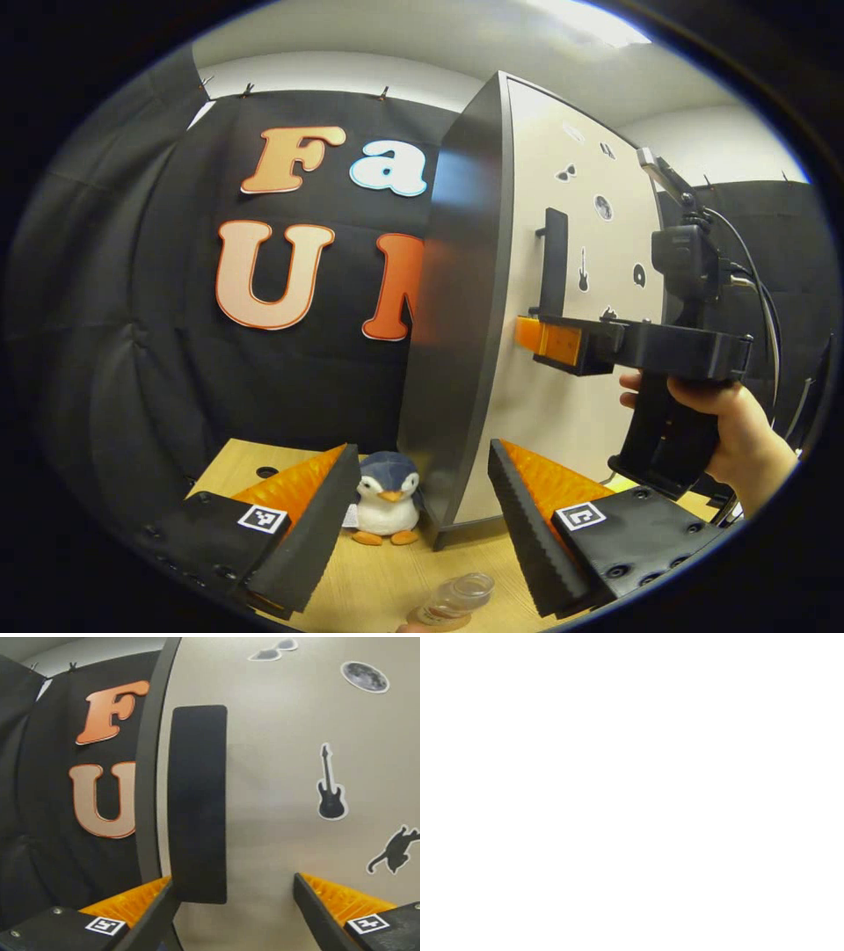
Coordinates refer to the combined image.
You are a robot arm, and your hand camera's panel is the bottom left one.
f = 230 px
To grasp the long dark handle @ x=197, y=802, the gripper must open about 3.1 centimeters.
The long dark handle @ x=197, y=802 sits 11.9 centimeters from the camera.
